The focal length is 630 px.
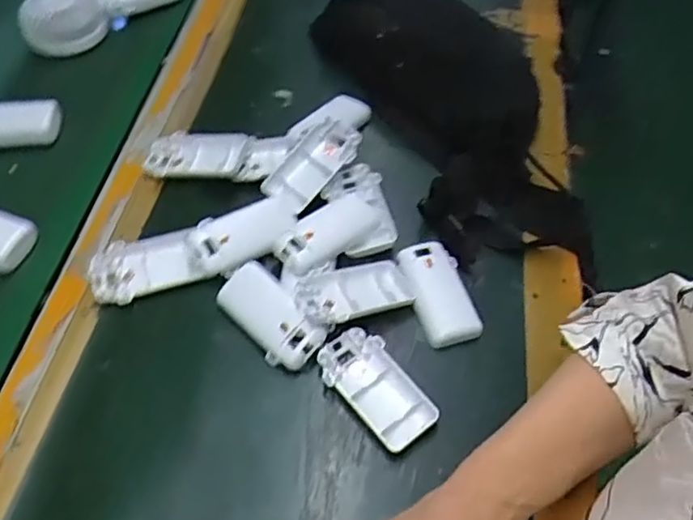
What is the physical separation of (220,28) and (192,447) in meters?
0.518

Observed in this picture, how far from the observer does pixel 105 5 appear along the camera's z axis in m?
0.795

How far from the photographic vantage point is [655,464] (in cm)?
29.9

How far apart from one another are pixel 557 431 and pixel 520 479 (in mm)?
36

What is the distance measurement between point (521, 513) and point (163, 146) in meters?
0.465

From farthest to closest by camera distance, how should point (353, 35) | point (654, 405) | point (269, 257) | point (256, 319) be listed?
point (353, 35), point (269, 257), point (256, 319), point (654, 405)

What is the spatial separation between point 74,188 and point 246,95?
0.232m

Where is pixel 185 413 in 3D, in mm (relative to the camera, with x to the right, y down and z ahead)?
(-119, 113, 467)

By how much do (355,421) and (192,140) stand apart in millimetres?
321

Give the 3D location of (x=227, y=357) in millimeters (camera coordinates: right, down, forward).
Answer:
(-93, 76, 491)

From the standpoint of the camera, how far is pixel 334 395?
47.1 centimetres

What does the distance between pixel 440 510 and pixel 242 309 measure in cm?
23.2

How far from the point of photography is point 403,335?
0.502m

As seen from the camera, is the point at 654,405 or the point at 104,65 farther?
the point at 104,65

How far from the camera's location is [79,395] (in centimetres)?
46.3

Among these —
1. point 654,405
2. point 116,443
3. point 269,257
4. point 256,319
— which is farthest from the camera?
point 269,257

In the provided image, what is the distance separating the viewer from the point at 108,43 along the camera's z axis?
30.68 inches

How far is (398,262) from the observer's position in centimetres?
54.3

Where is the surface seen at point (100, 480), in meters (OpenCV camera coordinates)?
(-0.168, 0.151, 0.431)

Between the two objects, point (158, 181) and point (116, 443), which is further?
point (158, 181)

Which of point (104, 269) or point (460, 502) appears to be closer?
point (460, 502)

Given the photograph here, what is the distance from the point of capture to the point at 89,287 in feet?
1.701

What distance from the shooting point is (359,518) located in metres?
0.422
